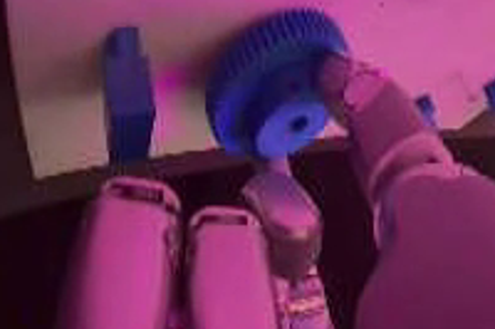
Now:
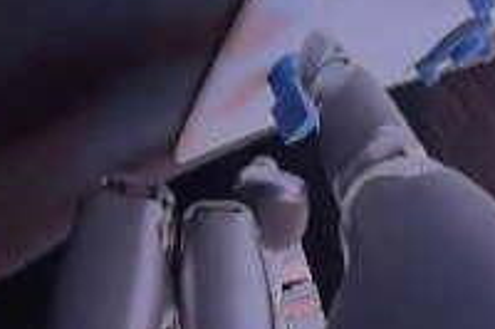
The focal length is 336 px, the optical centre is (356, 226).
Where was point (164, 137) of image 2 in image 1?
[6, 138]
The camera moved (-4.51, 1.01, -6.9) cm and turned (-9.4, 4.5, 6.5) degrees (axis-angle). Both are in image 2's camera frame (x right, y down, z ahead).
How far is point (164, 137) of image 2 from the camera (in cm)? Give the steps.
In image 1: (6, 138)
Lens distortion: too large to triangulate
Depth ≈ 13.3 cm
